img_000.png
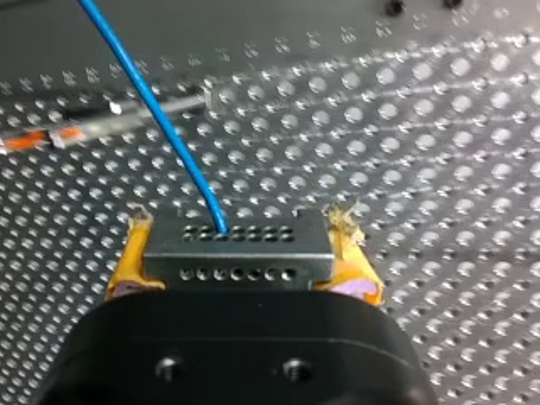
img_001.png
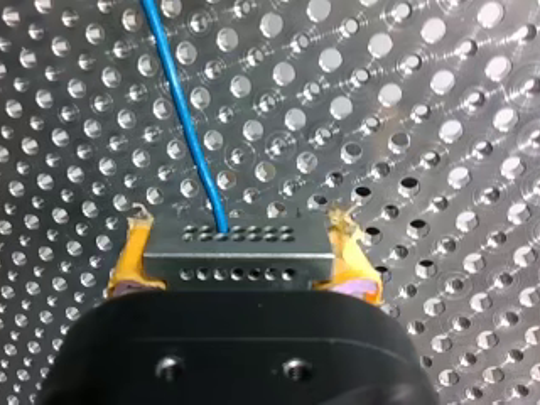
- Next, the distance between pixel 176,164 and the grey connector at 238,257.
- Roughly 15 cm in a straight line.
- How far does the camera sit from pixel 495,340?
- About 24 cm from the camera.
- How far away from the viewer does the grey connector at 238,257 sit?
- That's 11 cm.
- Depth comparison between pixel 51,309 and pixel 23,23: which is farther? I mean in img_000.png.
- It would be pixel 51,309.
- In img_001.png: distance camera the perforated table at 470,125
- I'd say 21 cm.
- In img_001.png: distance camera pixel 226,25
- Looks like 22 cm.
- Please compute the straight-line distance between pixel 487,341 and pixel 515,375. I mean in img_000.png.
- 3 cm or so.
